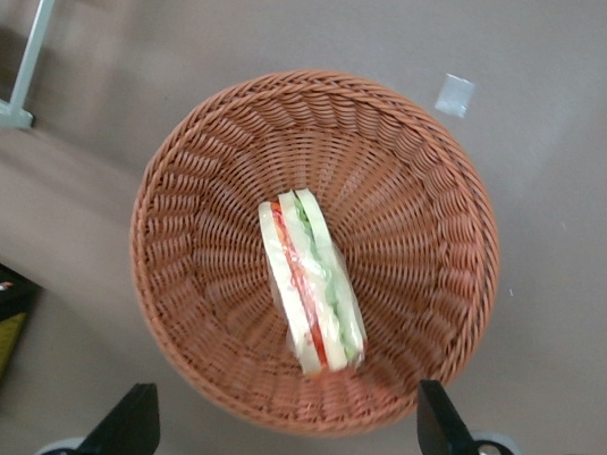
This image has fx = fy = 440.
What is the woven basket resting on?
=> A grey surface
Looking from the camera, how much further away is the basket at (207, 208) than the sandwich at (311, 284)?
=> 8.9 cm
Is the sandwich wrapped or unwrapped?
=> The sandwich is wrapped in clear plastic.
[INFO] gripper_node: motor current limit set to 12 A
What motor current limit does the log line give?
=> The log line gives a motor current limit of 12 A.
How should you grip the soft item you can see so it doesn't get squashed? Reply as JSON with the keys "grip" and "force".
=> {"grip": "close both fingers evenly across its sides", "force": "gentle"}
